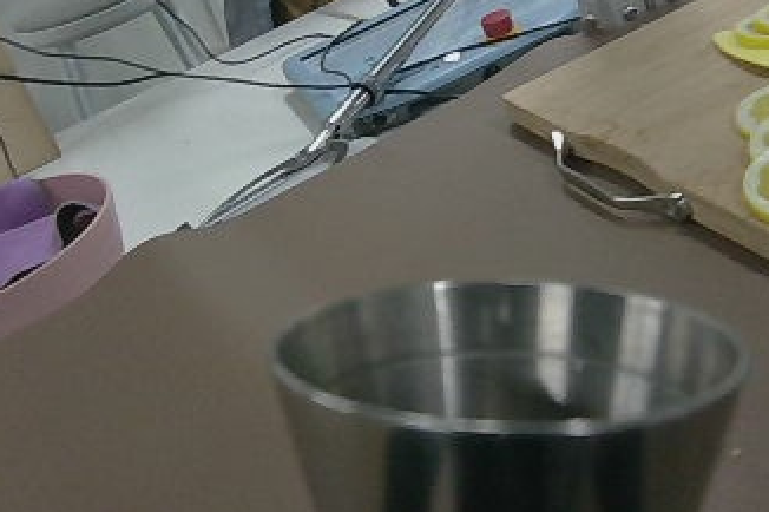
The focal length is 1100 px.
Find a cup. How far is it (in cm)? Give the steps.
Location: (508, 473)
Edges: (307, 487), (708, 487)
Apparent span = 708 - 307 = 401 px
Physical span ~ 4.7 cm
Distance = focal length * physical span / apparent span = 1100 * 4.7 / 401 = 12.9 cm
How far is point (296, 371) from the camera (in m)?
0.145
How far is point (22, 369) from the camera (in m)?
0.572
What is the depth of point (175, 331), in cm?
55.1
